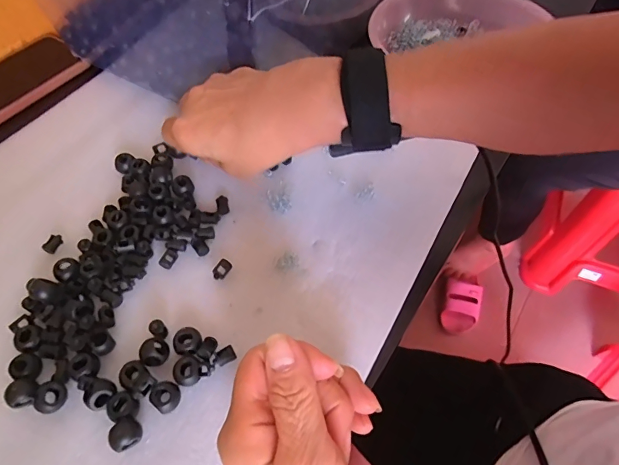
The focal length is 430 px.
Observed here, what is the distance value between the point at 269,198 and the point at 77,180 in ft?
0.541

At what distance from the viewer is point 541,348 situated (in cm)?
115.0

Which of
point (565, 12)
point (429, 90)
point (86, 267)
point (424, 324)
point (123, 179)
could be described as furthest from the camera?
point (424, 324)

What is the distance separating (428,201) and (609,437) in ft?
0.674

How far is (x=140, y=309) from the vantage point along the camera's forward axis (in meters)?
0.294

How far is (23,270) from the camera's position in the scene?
1.037 ft

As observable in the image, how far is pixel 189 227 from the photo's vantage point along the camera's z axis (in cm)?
32.7

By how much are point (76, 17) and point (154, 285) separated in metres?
0.324

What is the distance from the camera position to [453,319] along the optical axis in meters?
1.078

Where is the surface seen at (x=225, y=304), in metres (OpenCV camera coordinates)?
(-0.058, 0.050, 0.298)

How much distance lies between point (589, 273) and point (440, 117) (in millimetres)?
1026

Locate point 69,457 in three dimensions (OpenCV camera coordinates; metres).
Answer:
(-0.138, 0.129, 0.246)

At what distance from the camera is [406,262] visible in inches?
12.75

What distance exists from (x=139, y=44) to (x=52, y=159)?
0.128 metres

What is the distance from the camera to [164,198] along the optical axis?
33.9 centimetres

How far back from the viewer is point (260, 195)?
0.345 meters

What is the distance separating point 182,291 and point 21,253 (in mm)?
133

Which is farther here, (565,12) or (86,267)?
(565,12)

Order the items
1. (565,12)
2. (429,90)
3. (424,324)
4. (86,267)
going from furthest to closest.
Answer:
(424,324), (565,12), (86,267), (429,90)

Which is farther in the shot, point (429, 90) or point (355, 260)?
point (355, 260)

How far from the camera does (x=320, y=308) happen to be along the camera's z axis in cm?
29.8

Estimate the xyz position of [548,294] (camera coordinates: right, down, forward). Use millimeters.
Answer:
(640, 164, 1143)

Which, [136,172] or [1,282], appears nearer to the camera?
[1,282]
